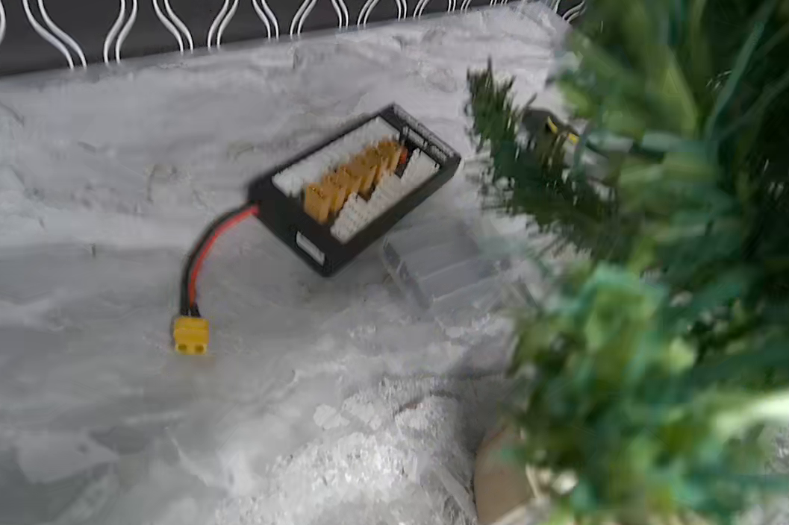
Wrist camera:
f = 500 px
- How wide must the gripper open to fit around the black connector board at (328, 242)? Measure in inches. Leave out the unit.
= 2.9
